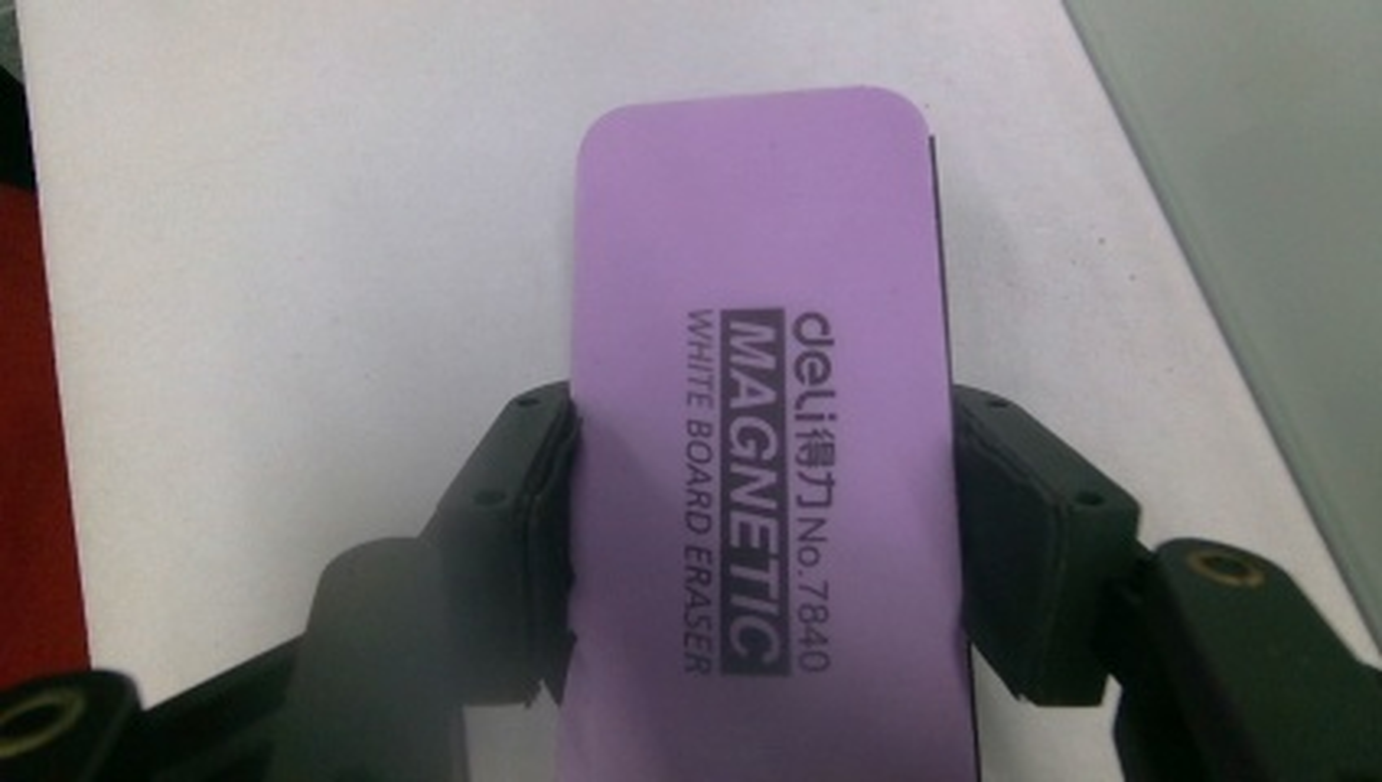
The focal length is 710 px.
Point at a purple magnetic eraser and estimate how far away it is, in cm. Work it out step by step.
Location: (770, 663)
Endpoints: (585, 434), (950, 434)
Apparent size = 950 − 585 = 365 px
True size ≈ 4.3 cm
Distance = focal length × true size ÷ apparent size = 710 × 4.3 ÷ 365 = 8.4 cm
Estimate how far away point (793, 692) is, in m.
0.079
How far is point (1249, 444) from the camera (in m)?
0.114
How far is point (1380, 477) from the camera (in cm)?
10.3
